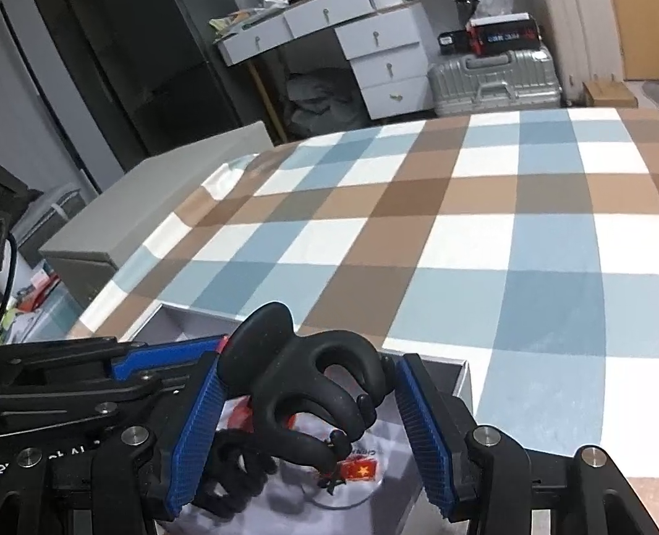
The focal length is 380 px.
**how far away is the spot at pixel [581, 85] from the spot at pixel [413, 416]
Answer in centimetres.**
around 158.1 centimetres

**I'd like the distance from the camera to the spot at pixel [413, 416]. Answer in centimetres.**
around 9.5 centimetres

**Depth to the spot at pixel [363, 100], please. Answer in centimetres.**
around 175.4 centimetres

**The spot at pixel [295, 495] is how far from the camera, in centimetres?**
around 15.9 centimetres

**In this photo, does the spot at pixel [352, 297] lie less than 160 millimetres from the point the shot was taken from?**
no

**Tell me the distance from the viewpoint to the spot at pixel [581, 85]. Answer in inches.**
around 43.8 inches

